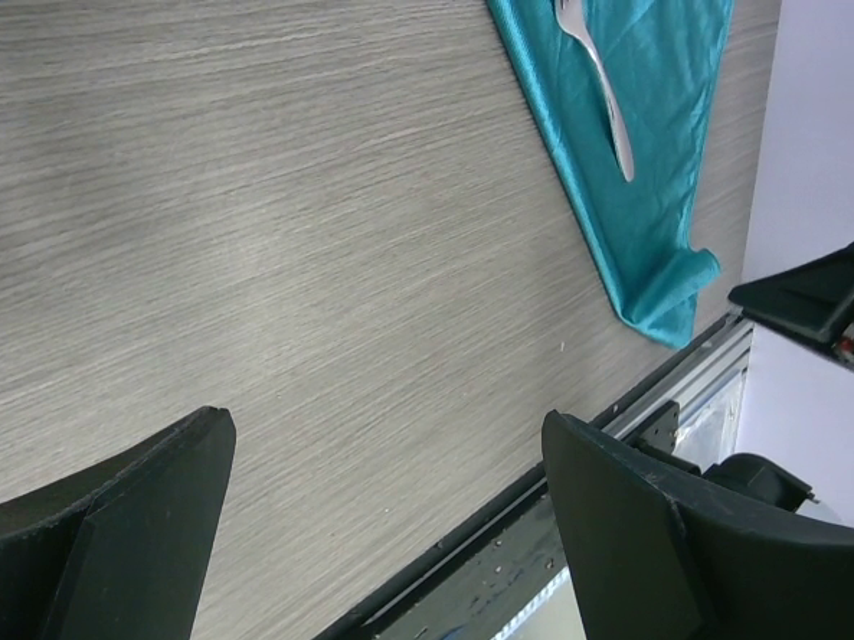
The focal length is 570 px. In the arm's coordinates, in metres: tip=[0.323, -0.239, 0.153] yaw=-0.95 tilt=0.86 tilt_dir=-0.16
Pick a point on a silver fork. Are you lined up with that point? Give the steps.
Silver fork: at (572, 20)
Spot straight below the gripper: (191, 318)
Error right in the image ≈ 0.251 m
Error up in the image ≈ 0.154 m
Image right, in the arm's axes = (cos(yaw), sin(yaw)) = (cos(-0.95), sin(-0.95)) = (0.582, -0.813)
Image up, in the arm's axes = (-sin(yaw), cos(yaw)) = (0.813, 0.582)
Move = error right × image right + error up × image up = 0.251 × (0.582, -0.813) + 0.154 × (0.813, 0.582) = (0.271, -0.114) m
New position = tip + move = (0.323, -0.239) + (0.271, -0.114) = (0.594, -0.353) m
Length of the move = √(0.271² + (-0.114)²) = 0.294 m
Lined up (within 0.02 m)? 0.294 ≥ 0.02, so no
